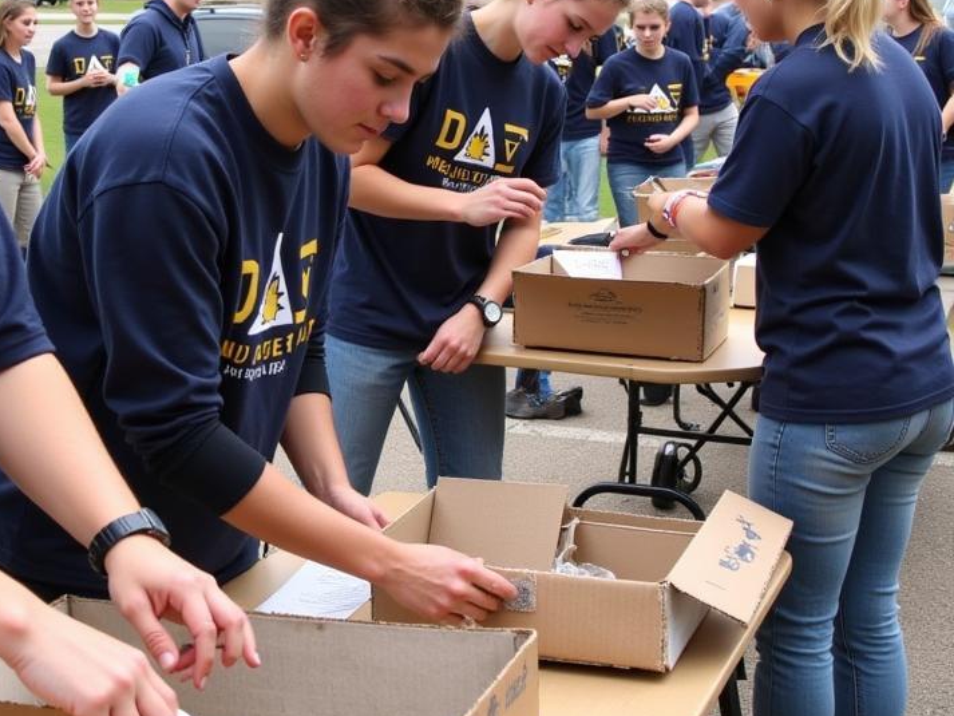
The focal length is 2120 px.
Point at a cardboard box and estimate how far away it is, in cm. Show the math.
Pixel: (612, 541)
Endpoints: (390, 533), (764, 586)
Apparent size = √((764 - 390)² + (586 - 533)²) = 378 px
Real size ≈ 46.9 cm
Depth = focal length · real size / apparent size = 2120 · 46.9 / 378 = 263.0 cm
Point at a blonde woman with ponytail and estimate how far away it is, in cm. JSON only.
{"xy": [462, 209], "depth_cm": 330.9}
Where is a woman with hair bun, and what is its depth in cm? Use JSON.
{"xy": [238, 268], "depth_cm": 240.5}
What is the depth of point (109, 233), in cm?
231.9
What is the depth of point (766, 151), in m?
2.834
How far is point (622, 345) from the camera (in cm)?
368.7
